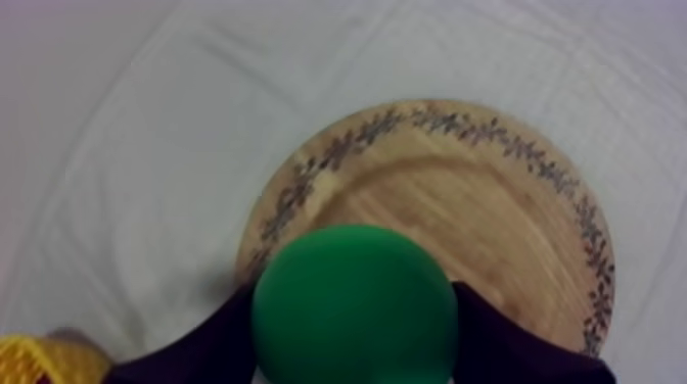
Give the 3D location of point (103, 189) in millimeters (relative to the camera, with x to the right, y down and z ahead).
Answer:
(-248, -6, 356)

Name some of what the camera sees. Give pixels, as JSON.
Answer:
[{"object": "pear", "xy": [354, 305]}, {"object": "board", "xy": [502, 214]}, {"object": "basket", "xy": [46, 358]}]

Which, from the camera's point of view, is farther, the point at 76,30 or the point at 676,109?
the point at 76,30

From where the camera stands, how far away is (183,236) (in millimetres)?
340

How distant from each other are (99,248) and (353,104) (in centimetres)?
29.4

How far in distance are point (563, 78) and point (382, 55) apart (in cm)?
17.2

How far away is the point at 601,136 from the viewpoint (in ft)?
0.996

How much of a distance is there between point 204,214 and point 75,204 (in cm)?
17.1

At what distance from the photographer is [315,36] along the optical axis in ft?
1.139

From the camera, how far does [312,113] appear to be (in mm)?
338

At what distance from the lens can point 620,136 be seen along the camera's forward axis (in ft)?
0.987

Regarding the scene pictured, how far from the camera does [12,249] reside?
32.9 centimetres

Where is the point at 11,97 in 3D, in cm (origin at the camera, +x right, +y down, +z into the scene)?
(-36.4, -10.8, 31.1)

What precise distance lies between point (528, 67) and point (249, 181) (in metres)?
0.272

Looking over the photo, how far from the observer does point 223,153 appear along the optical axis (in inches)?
13.58

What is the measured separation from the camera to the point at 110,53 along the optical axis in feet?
1.151
